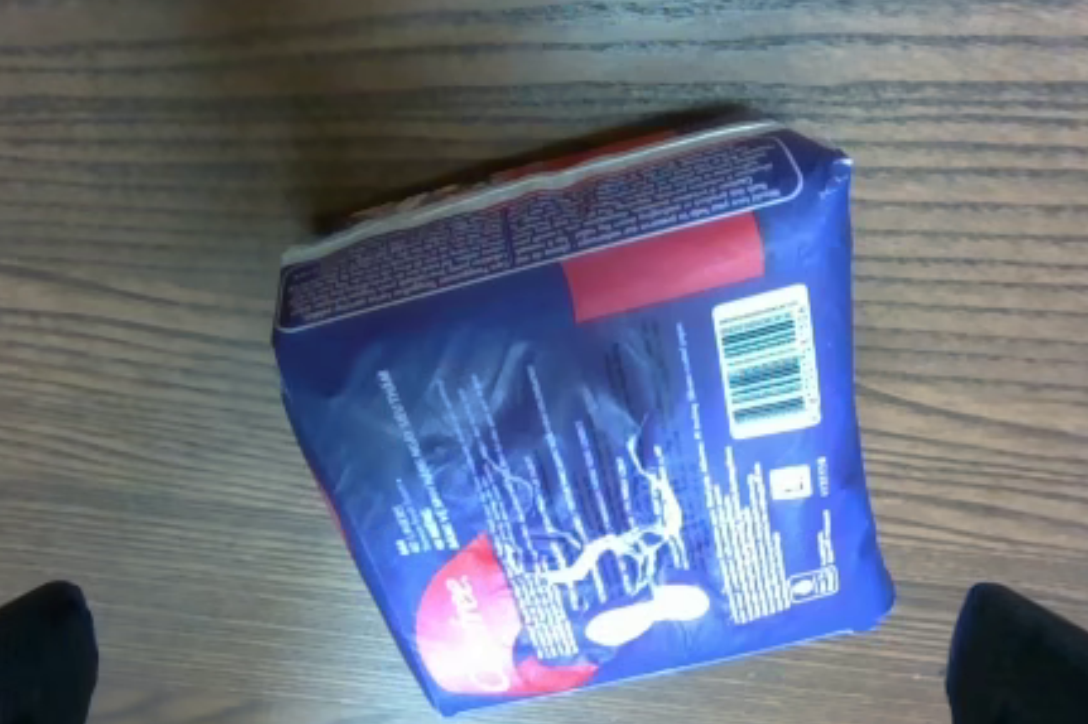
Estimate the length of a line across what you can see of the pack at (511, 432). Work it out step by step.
Physical size ≈ 11.4 cm
Endpoints: (313, 472), (851, 364)
Size in the image = √((851 − 313)² + (472 − 364)²) = 549 px
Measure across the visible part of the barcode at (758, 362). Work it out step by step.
Physical size ≈ 1.9 cm
Endpoints: (720, 368), (815, 355)
Size in the image = √((815 − 720)² + (368 − 355)²) = 96 px
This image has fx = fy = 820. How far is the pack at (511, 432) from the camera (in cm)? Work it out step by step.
Depth = focal length × physical size ÷ size in the image = 820 × 11.4 ÷ 549 = 17.0 cm
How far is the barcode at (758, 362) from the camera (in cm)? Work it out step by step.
Depth = focal length × physical size ÷ size in the image = 820 × 1.9 ÷ 96 = 16.2 cm
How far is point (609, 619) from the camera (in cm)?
19.7
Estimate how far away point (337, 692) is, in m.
0.29
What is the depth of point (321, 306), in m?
0.17
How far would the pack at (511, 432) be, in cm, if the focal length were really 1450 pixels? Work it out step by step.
Depth = focal length × physical size ÷ size in the image = 1450 × 11.4 ÷ 549 = 30.1 cm
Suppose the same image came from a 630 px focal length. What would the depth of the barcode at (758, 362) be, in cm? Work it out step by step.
Depth = focal length × physical size ÷ size in the image = 630 × 1.9 ÷ 96 = 12.5 cm
